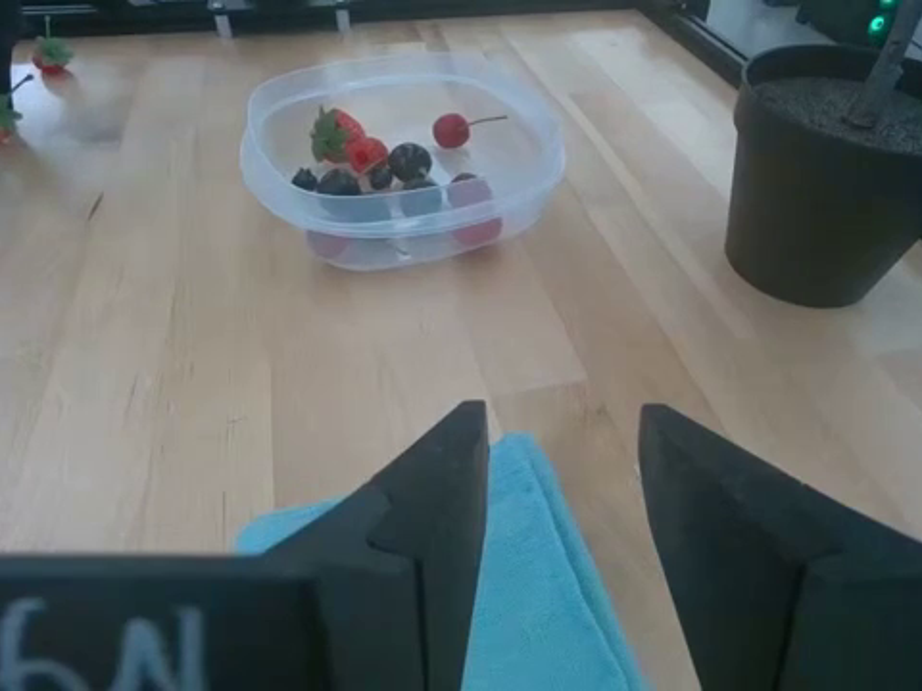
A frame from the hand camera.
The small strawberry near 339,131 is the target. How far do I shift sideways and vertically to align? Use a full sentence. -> For the TCP to aim directly at the small strawberry near 339,131, the required in-plane correction is 11.2 centimeters left and 4.5 centimeters up.
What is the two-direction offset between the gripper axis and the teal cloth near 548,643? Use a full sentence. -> To line the gripper up with the teal cloth near 548,643 in its own frame, it should move 0.2 centimeters right and 8.7 centimeters down.
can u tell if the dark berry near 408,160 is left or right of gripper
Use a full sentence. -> To line up with the dark berry near 408,160, the gripper must shift left.
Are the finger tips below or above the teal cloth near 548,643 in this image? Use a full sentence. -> In the image, the finger tips are above the teal cloth near 548,643.
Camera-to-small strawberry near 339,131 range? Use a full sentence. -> Measured from the camera, the small strawberry near 339,131 is 37.6 centimeters away.
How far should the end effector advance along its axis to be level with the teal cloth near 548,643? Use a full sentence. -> Projected onto the approach axis, the distance from the fingertips to the teal cloth comes to 4.2 centimeters.
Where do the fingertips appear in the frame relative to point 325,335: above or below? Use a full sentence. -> The fingertips appear below point 325,335 in the frame.
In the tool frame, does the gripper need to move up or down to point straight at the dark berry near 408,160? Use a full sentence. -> In the gripper frame, pointing straight at the dark berry near 408,160 requires the gripper to move up.
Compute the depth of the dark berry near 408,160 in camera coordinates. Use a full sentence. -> By my estimate, the dark berry near 408,160 is 37.1 centimeters from the camera.
